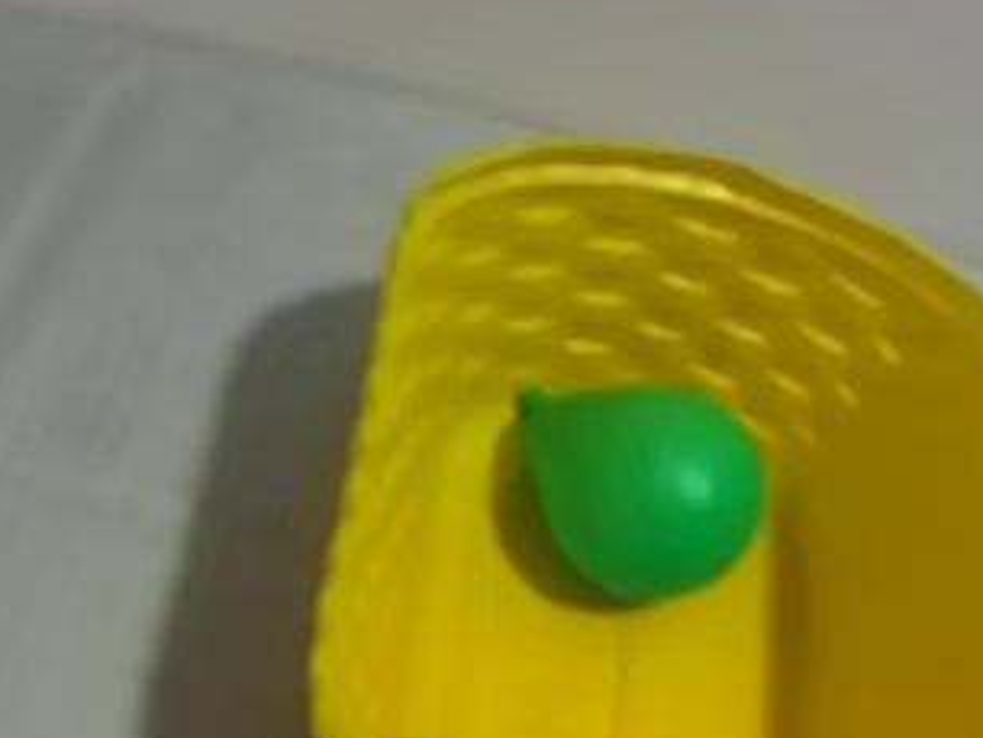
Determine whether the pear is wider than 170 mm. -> no
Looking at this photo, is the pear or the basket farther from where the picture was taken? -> I think the pear.
